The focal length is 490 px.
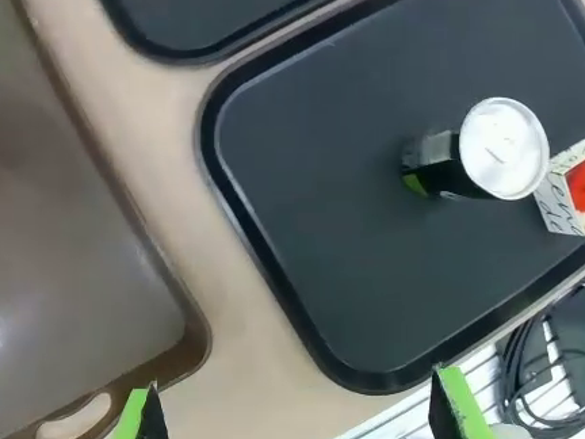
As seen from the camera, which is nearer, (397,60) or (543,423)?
(397,60)

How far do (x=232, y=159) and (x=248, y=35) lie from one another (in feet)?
0.293

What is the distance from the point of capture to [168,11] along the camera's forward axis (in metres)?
0.328

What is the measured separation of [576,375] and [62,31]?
0.648m

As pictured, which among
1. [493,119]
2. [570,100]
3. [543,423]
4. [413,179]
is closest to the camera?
[493,119]

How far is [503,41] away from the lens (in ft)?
1.131

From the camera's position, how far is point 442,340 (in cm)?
35.7

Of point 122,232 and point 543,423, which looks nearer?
point 122,232

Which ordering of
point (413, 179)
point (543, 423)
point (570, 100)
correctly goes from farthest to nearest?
point (543, 423)
point (570, 100)
point (413, 179)

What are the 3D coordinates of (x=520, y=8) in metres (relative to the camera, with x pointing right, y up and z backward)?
(0.185, 0.172, -0.344)

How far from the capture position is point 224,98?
1.096ft

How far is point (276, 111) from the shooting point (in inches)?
13.30

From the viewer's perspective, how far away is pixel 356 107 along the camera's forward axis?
0.341 metres

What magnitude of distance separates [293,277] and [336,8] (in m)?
0.198

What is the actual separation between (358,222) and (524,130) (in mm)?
144

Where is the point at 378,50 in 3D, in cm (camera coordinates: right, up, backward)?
(6.3, 12.3, -34.0)

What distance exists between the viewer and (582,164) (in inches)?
12.06

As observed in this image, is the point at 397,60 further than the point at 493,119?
Yes

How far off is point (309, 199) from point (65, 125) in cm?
18.6

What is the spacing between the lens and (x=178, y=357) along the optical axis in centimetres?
33.7

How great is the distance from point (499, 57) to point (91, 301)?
36.1 centimetres

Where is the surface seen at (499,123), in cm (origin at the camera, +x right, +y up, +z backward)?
(10.5, 4.9, -23.3)

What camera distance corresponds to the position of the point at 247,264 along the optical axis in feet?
1.132
